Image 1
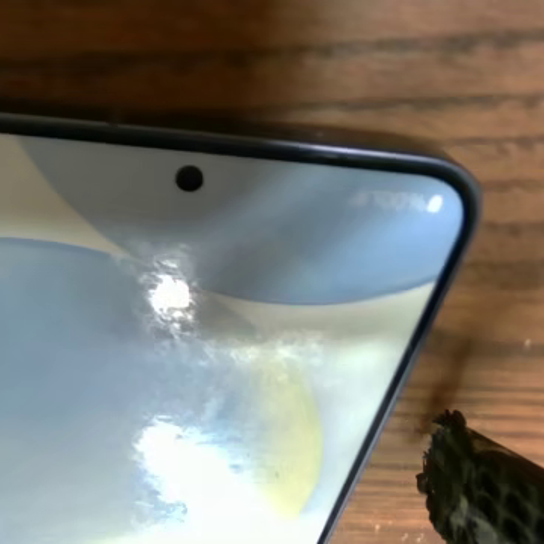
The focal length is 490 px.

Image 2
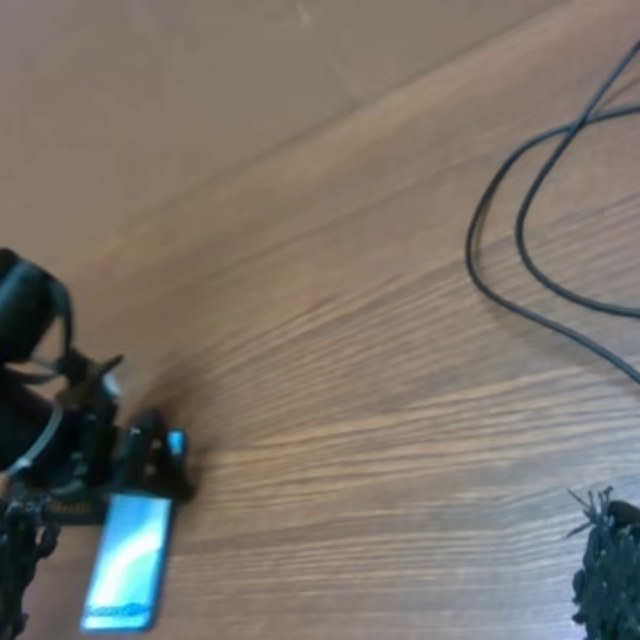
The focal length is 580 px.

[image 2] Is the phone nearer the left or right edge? Left.
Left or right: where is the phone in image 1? Left.
